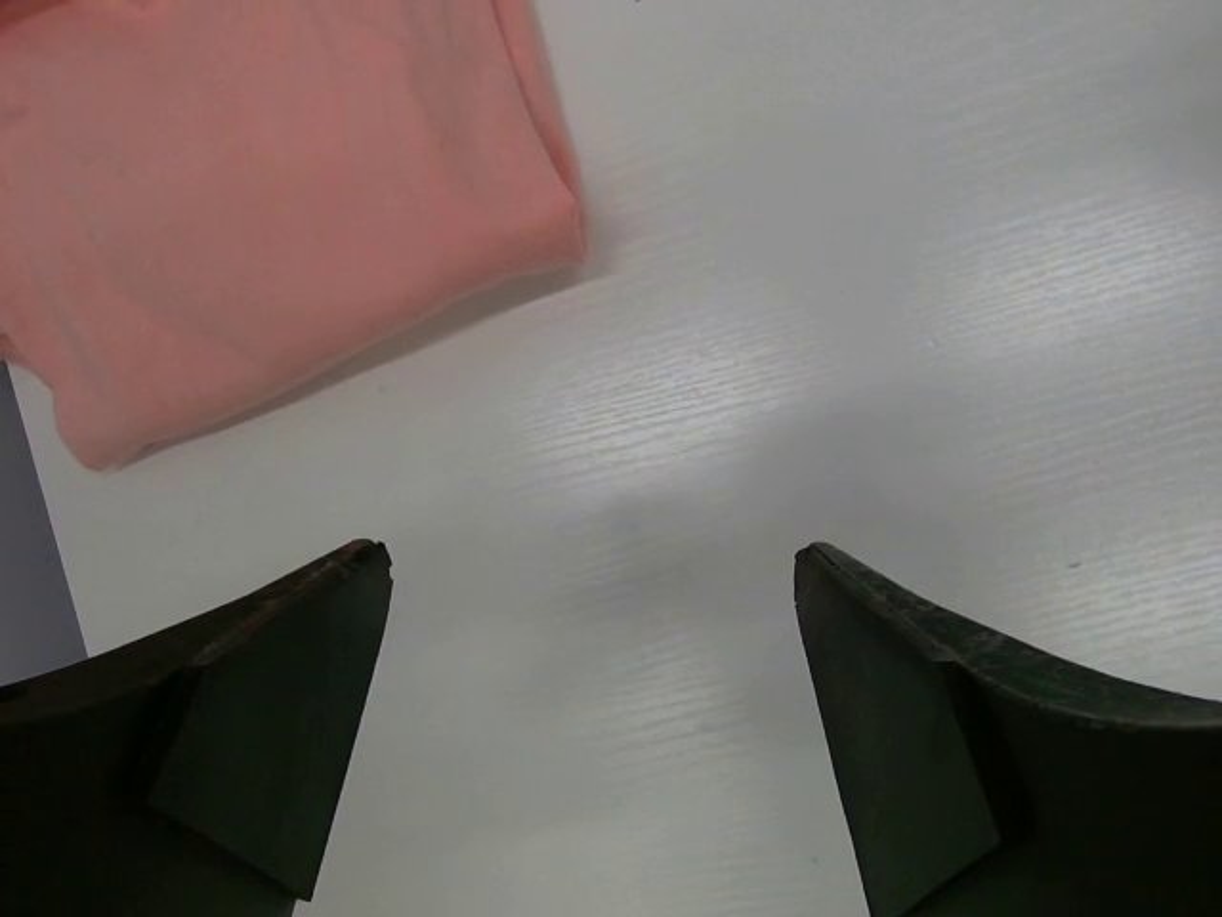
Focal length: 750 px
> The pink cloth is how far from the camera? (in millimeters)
233 mm
